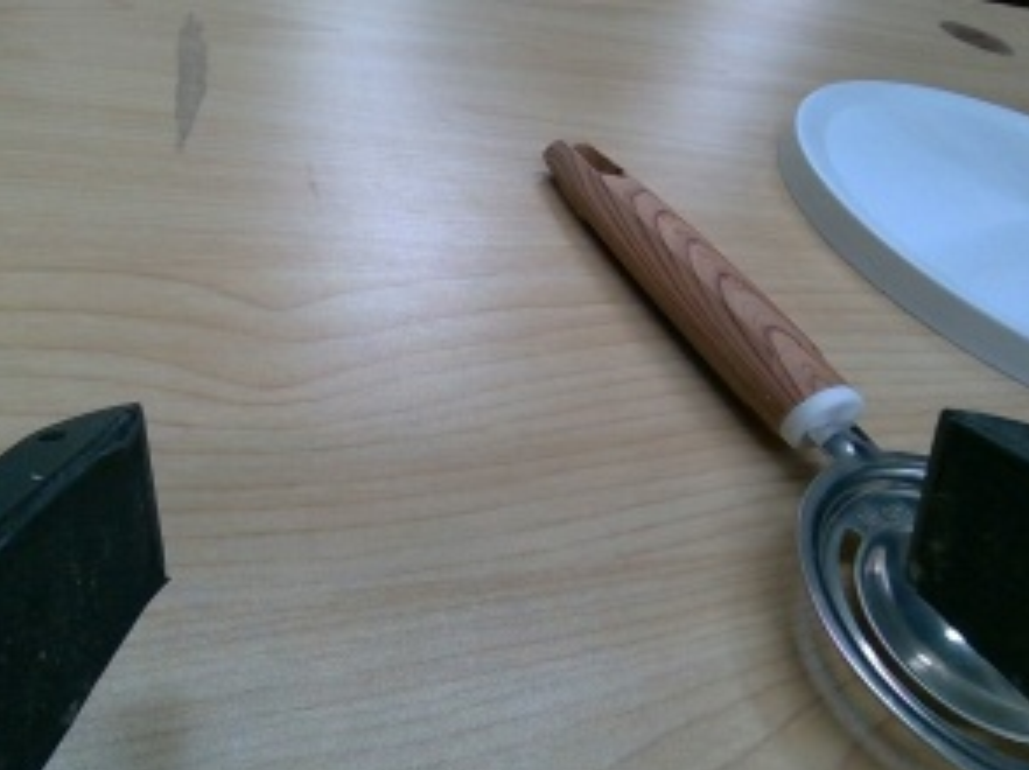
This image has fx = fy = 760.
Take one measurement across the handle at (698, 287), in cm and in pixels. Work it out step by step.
True size ≈ 2.1 cm
Opposite edges: (669, 317), (726, 260)
Apparent size = √((726 - 669)² + (317 - 260)²) = 81 px
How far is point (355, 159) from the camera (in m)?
0.221
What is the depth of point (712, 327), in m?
0.181
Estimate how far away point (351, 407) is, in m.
0.156
